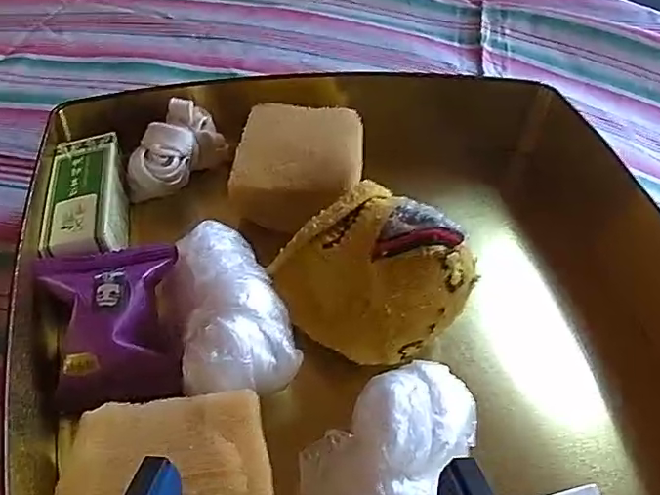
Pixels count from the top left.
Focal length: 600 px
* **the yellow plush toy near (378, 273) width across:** 6.7 cm
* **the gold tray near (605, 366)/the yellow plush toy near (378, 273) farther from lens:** The gold tray
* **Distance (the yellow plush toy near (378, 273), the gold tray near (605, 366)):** 12.9 cm
